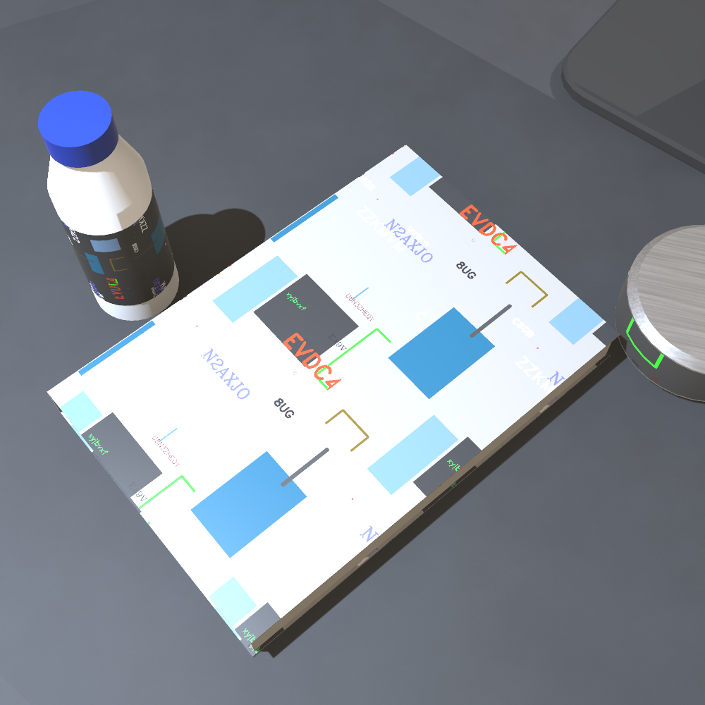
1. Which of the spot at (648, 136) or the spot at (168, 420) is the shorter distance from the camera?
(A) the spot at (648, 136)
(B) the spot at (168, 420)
B
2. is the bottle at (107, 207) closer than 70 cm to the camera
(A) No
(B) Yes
B
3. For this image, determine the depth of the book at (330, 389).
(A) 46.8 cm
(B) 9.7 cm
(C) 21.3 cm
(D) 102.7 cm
A
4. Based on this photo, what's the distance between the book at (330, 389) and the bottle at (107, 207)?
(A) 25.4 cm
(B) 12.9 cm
B
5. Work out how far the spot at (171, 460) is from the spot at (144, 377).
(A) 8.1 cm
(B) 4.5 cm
B
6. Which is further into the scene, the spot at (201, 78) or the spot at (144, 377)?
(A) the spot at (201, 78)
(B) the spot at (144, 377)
A
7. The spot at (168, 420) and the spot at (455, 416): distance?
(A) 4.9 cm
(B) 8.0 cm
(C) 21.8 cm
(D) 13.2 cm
D
